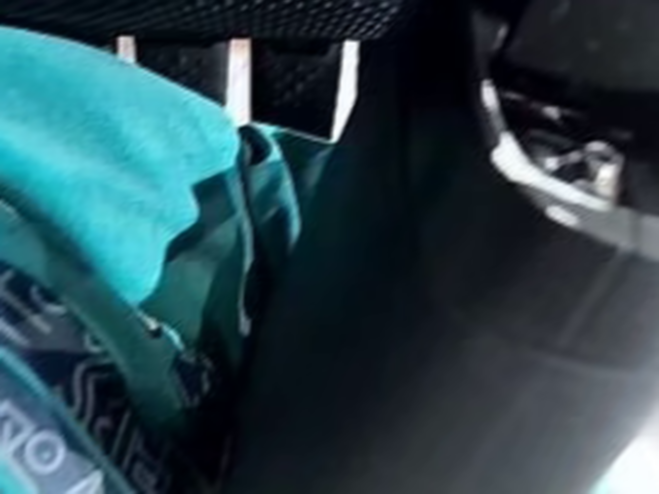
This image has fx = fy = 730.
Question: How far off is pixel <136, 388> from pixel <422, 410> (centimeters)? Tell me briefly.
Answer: Straight line: 3 centimetres.

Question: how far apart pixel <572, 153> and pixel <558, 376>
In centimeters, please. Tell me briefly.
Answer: Estimated: 2 centimetres.

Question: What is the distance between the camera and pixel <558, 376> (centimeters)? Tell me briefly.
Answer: Estimated at 7 centimetres.

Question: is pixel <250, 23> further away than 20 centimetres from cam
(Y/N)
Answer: N.

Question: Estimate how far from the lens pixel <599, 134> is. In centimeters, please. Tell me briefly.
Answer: It's about 7 centimetres away.

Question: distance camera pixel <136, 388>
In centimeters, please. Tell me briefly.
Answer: Roughly 8 centimetres from the viewpoint.

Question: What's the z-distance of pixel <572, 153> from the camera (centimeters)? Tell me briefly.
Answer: That's 6 centimetres.

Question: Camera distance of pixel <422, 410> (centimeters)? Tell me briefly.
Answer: About 7 centimetres from the camera.

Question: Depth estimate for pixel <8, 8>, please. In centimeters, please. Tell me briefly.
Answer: Depth: 7 centimetres.

